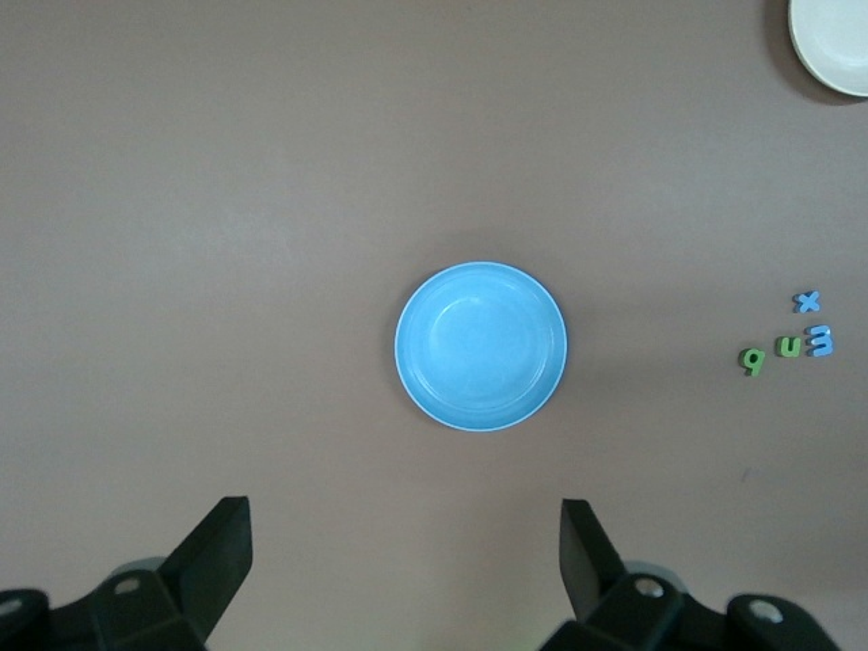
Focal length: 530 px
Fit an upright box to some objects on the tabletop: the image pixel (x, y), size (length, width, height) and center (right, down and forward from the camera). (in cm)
- blue plate: [480, 346], [19.5, 19.3, 2.2], [5.5, 2.6, 62.4] cm

